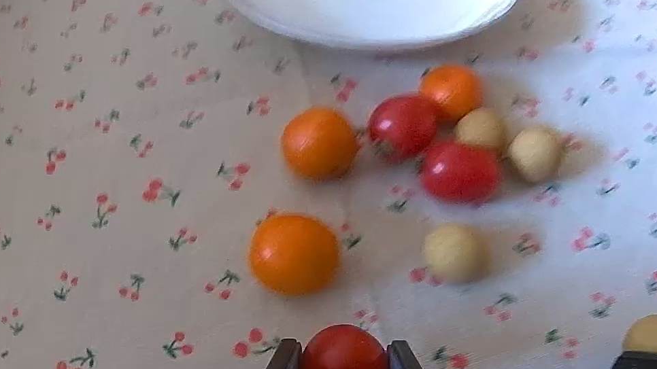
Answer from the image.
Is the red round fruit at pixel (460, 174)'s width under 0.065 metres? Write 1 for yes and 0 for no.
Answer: 1
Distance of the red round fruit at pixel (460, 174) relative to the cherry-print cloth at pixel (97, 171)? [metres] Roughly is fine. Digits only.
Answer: 0.18
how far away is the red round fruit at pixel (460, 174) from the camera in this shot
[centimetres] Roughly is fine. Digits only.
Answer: 22
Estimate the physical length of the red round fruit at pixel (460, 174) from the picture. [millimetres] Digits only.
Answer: 37
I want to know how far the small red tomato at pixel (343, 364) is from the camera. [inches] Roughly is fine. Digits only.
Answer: 6
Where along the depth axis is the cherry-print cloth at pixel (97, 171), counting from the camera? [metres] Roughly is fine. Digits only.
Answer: 0.24
